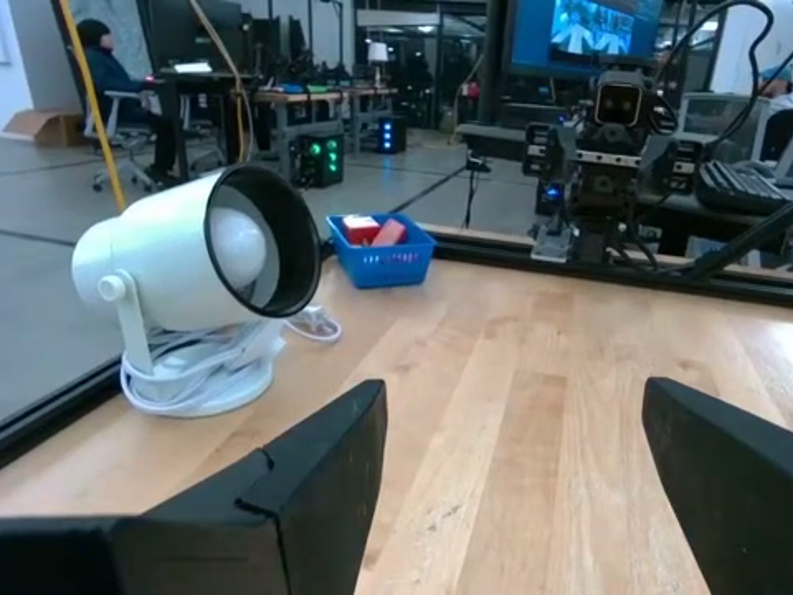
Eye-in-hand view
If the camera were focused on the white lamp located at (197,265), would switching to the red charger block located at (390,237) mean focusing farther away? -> yes
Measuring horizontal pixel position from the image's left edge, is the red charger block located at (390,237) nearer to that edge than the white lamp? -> no
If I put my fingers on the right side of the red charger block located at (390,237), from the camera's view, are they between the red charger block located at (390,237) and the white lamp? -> no
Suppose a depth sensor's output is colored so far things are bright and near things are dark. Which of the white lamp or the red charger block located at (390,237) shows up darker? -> the white lamp
